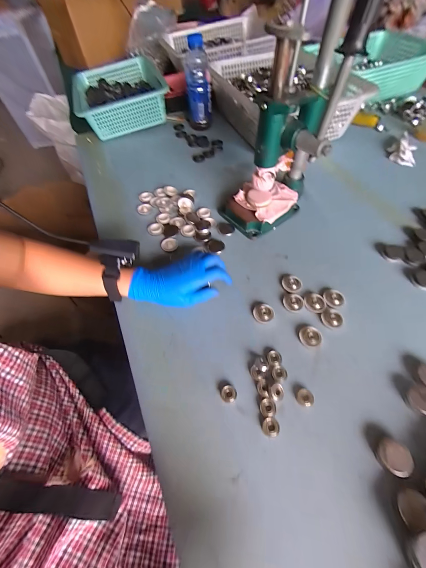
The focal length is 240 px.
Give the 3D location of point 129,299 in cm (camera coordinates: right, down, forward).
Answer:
(-14.0, 2.6, 39.7)

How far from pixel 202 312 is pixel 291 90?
1.193ft

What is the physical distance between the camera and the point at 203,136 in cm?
74.3

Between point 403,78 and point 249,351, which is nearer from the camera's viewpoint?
point 249,351

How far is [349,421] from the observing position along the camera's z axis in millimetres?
304

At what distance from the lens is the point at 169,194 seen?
573mm

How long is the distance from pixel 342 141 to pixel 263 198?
1.263 feet

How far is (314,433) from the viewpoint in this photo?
299 millimetres

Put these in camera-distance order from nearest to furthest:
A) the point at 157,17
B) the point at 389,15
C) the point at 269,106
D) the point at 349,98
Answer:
the point at 269,106 < the point at 349,98 < the point at 157,17 < the point at 389,15

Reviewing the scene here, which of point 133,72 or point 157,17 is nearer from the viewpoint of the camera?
point 133,72

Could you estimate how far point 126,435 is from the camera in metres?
0.384

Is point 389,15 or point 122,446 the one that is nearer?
point 122,446

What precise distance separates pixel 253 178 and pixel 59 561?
63.9 cm

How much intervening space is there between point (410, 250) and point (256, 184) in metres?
0.316

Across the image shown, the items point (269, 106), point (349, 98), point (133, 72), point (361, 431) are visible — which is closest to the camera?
point (361, 431)

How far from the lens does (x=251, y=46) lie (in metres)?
0.840

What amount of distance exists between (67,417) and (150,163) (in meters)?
0.745

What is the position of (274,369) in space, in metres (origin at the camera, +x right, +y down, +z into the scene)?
(0.087, 0.121, 0.336)

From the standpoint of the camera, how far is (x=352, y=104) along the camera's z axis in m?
0.574

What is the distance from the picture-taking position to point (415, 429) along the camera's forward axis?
11.57 inches

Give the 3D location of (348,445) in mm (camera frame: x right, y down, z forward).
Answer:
(167, 198, 290)

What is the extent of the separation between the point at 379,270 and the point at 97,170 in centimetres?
75.6

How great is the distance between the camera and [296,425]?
304 millimetres
